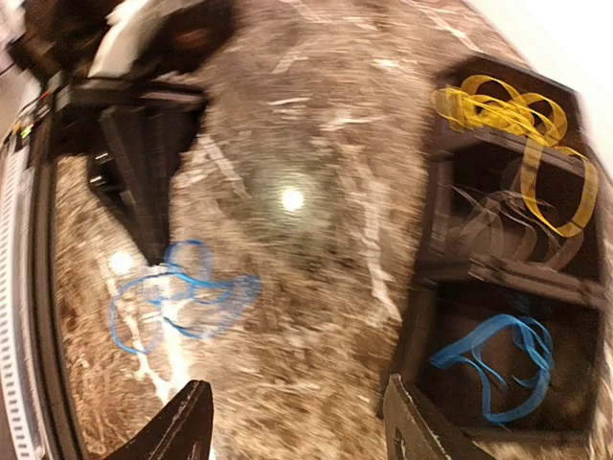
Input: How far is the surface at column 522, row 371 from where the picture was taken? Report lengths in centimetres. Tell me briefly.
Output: I'd say 23.8 centimeters.
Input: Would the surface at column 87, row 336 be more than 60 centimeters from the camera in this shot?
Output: no
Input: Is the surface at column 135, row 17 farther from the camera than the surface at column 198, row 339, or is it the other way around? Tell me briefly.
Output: The surface at column 198, row 339 is the farther one.
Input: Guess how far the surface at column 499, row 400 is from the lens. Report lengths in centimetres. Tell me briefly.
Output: It's about 23.1 centimeters away.
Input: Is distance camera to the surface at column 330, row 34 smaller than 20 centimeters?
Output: no
